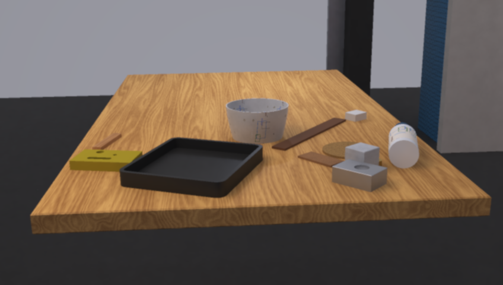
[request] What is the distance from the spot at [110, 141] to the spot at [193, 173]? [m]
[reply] 0.243
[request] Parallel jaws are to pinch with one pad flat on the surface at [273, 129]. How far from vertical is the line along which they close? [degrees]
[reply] 78
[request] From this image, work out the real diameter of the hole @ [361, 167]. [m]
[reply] 0.023
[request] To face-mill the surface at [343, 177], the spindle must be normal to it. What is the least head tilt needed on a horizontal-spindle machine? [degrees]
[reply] 0
